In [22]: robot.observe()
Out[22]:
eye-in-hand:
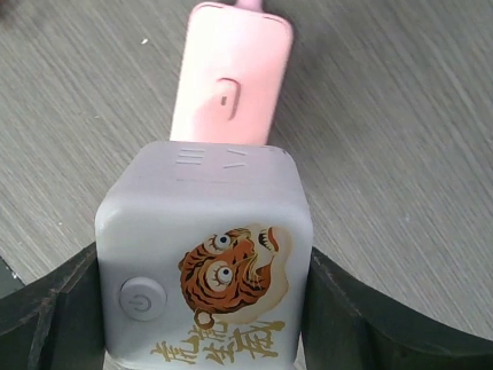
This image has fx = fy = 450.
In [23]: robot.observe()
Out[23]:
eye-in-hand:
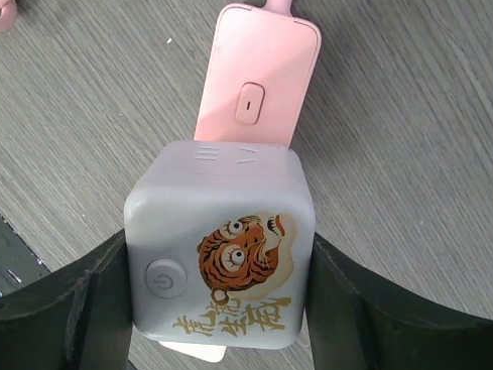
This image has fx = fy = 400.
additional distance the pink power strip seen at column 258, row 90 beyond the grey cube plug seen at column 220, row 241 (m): 0.053
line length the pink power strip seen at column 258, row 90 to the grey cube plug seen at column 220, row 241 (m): 0.078
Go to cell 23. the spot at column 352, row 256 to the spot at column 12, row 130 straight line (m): 0.215
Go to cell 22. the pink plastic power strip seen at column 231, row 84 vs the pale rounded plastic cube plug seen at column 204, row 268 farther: pink plastic power strip
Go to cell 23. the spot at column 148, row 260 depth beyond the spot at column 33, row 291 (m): 0.037
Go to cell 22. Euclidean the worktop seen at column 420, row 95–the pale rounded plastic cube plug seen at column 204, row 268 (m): 0.145
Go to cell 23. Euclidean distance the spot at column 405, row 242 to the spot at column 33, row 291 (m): 0.188
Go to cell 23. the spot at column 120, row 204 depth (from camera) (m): 0.240
